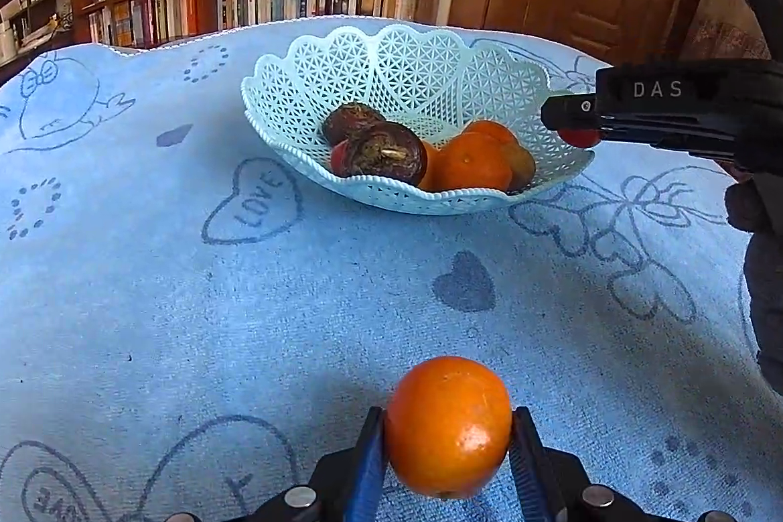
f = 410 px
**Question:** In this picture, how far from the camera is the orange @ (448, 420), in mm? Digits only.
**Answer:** 103

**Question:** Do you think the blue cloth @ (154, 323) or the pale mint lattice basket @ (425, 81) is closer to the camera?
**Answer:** blue cloth

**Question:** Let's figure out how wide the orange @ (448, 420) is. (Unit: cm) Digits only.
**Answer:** 3.5

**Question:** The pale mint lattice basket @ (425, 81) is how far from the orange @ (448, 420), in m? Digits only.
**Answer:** 0.287

